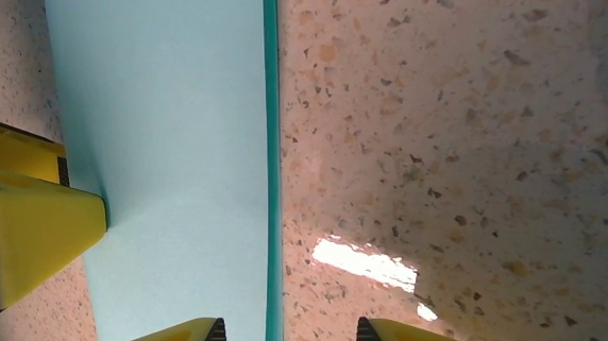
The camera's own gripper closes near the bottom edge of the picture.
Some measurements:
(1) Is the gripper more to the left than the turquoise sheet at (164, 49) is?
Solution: No
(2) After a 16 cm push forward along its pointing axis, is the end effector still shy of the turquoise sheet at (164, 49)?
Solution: No
